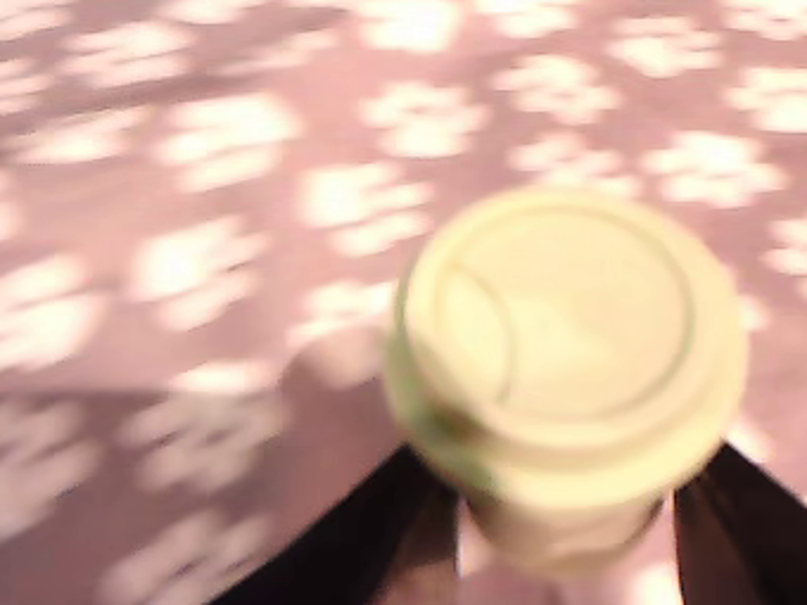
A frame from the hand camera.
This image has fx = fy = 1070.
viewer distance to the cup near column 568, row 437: 91 millimetres
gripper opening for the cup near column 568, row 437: 33 millimetres
